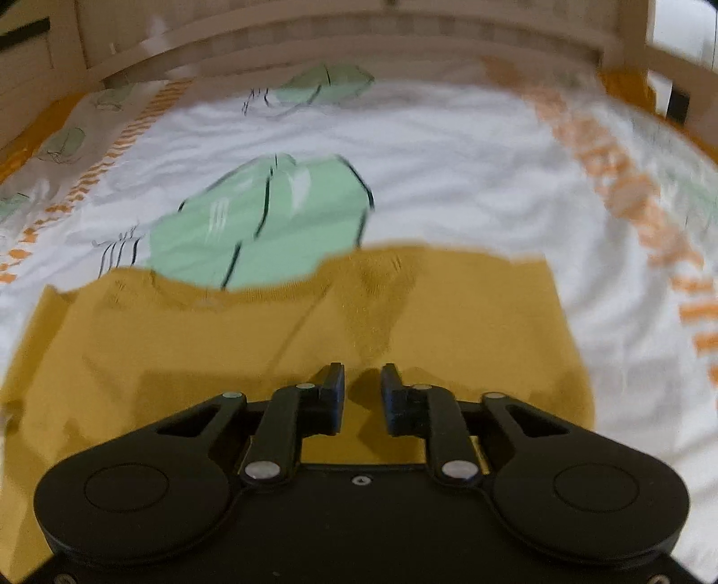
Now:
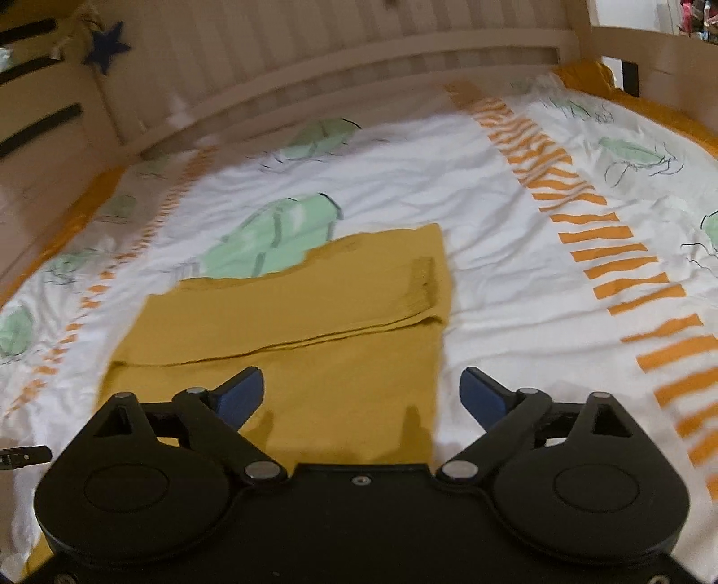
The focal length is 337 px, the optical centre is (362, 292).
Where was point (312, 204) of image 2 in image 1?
[323, 171]
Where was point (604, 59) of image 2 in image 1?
[650, 79]
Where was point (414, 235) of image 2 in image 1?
[512, 272]
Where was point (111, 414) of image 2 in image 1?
on the gripper
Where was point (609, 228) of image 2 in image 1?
[713, 302]
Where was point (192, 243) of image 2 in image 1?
[136, 205]
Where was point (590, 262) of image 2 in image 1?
[707, 357]
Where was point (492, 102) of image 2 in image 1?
[540, 88]
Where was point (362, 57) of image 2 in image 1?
[387, 5]
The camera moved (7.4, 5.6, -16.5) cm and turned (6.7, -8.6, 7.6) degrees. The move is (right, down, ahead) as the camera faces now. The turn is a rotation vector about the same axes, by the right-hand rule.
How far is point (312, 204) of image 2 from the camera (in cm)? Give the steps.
In image 1: (323, 171)
Lens distortion: small
With the camera's turn undone = (323, 171) rotated by (-6.7, 8.6, -7.6) degrees = (362, 217)
Parallax in x = 362 − 312 = 50 px
Pixels from centre = 362 − 362 = 0 px
Depth = (focal length × move right − pixels from centre × move ahead) ÷ parallax = (337 × 7.4 − 0 × (-16.5)) ÷ 50 = (2493.8 − 0) ÷ 50 = 2493.8 ÷ 50 = 49.9 cm
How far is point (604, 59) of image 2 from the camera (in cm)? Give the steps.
In image 1: (650, 79)
Lens distortion: too large to triangulate
Estimated depth ≈ 67.1 cm
